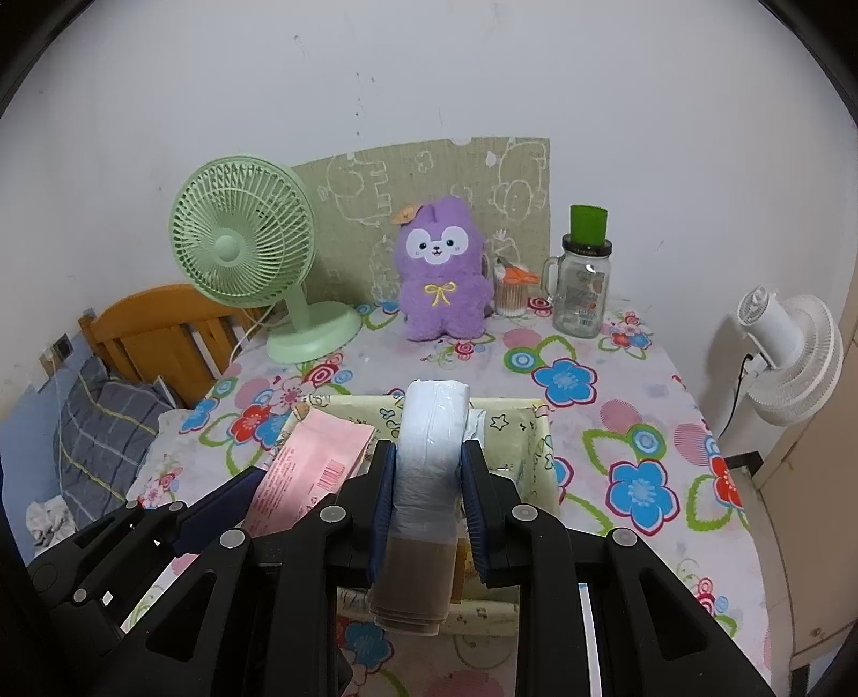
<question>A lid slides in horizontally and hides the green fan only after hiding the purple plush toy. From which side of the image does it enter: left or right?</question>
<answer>Right.</answer>
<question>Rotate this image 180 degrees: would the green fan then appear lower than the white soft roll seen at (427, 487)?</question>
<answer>Yes.</answer>
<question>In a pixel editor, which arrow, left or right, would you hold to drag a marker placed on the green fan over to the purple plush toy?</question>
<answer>Right.</answer>
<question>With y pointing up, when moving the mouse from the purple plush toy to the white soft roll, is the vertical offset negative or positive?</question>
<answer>Negative.</answer>
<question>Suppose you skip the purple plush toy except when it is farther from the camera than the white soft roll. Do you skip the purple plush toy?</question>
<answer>No.</answer>
